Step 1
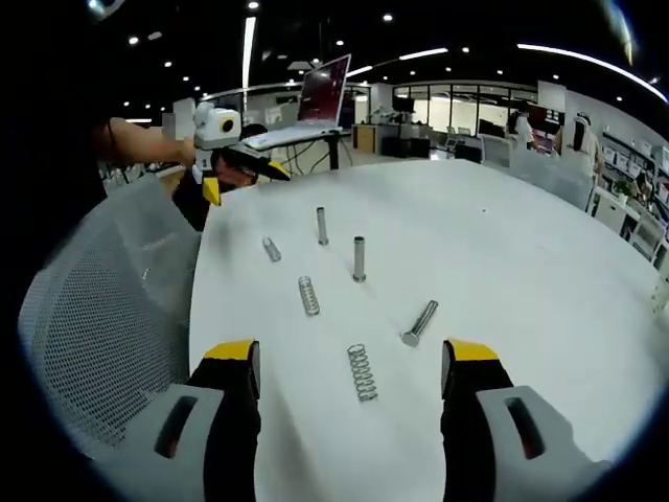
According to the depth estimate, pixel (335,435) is 12.1cm from the camera.
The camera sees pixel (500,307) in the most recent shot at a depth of 21.1cm.
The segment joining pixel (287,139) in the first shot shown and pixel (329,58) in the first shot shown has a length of 550.7cm.
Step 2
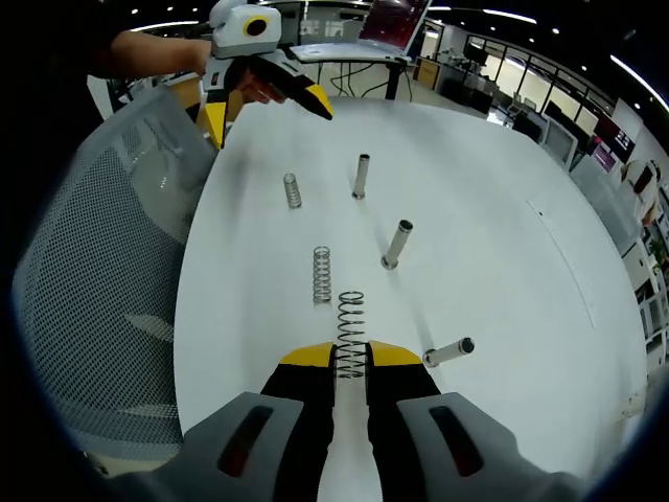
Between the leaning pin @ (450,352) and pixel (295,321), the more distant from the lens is pixel (295,321).
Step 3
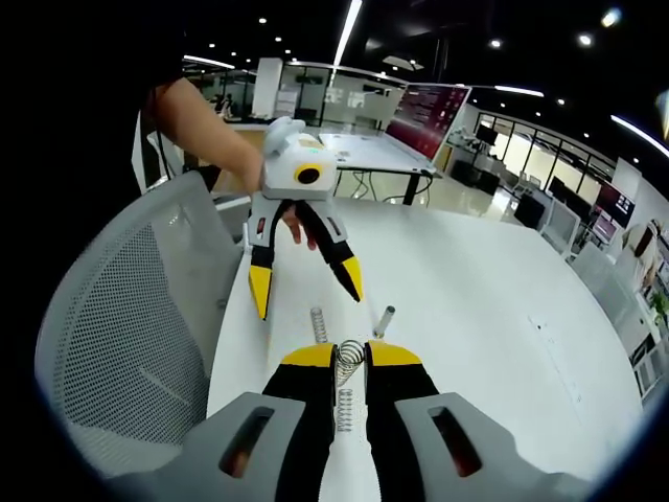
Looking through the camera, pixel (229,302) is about 28.1cm away.
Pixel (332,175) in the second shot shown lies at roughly 29.3cm from the camera.
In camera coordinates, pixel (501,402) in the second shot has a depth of 13.3cm.
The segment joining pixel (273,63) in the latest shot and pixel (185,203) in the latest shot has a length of 586.8cm.
